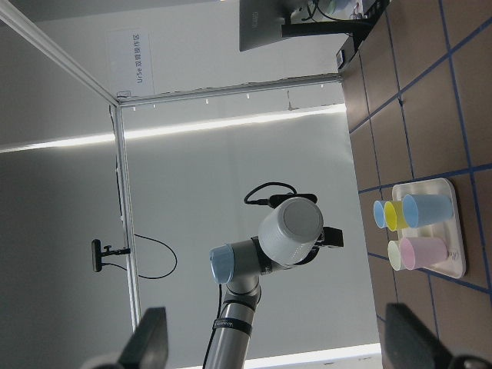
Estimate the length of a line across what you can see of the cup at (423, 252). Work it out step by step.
Physical size ≈ 6.7 cm
Edge pixels: (423, 237), (423, 267)
Apparent size = 267 - 237 = 30 px
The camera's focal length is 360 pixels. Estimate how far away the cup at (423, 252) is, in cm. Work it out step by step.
Distance = focal length × physical size / apparent size = 360 × 6.7 / 30 = 80.4 cm
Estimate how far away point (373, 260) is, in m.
1.341
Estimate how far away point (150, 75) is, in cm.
260.1
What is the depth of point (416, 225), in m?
0.786
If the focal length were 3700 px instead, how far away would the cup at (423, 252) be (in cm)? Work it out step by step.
Distance = focal length × physical size / apparent size = 3700 × 6.7 / 30 = 826.3 cm
